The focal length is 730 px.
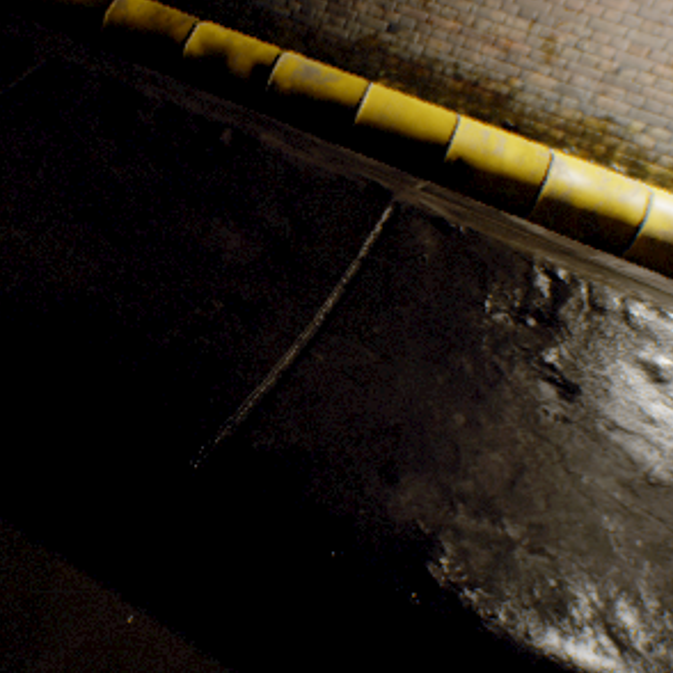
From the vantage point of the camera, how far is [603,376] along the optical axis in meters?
1.96

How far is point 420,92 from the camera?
7.10 m

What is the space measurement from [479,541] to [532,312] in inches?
33.8

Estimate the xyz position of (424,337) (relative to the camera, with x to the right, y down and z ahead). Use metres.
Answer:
(0.20, 0.00, 1.87)

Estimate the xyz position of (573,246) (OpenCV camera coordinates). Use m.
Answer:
(0.79, -0.33, 2.77)

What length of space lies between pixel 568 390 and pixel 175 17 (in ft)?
9.78

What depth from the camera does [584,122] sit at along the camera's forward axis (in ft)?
22.7

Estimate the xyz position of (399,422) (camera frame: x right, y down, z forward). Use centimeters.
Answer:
(11, 17, 158)

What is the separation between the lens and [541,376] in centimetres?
189

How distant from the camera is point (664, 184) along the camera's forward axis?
693 cm

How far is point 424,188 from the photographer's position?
2.72 meters

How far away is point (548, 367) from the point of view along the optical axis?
6.31ft

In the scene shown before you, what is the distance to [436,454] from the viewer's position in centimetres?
153

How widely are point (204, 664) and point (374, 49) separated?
688cm

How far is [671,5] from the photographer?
6.55 metres

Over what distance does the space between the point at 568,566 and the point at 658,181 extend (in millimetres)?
6238
